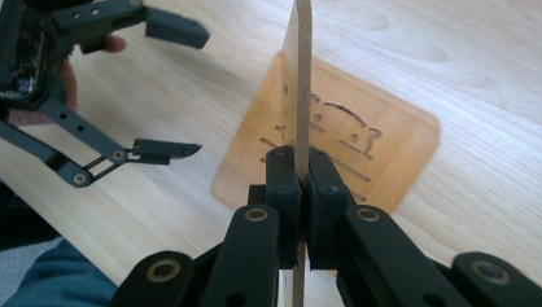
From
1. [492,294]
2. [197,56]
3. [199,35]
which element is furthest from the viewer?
[197,56]

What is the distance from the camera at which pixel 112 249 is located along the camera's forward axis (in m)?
0.297

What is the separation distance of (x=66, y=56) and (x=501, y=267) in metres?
0.206

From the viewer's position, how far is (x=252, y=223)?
6.9 cm

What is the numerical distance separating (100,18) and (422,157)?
22.8 cm

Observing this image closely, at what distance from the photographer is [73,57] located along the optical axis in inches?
11.40

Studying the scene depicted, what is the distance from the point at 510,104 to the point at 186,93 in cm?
25.3

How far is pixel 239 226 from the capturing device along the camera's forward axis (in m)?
0.068

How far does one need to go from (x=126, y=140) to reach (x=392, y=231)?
276 mm

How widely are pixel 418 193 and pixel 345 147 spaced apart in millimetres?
66

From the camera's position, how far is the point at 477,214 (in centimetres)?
20.5

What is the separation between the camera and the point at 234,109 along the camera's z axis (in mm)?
247

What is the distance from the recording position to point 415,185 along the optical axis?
0.214 meters

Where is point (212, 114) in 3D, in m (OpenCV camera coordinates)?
(-0.053, -0.035, 0.253)

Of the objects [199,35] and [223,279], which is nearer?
[223,279]

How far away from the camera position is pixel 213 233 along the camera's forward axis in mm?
263

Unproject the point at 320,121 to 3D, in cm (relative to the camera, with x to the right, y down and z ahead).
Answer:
(3.9, -2.5, 22.1)

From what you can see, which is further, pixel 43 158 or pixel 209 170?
pixel 209 170

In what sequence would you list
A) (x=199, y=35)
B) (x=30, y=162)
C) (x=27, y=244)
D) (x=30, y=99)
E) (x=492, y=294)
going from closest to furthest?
(x=492, y=294)
(x=30, y=99)
(x=199, y=35)
(x=30, y=162)
(x=27, y=244)

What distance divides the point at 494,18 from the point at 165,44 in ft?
0.856

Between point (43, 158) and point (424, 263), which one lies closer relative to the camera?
point (424, 263)

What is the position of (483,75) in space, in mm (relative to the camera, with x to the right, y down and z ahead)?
(150, -55, 197)

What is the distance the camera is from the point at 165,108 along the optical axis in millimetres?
265
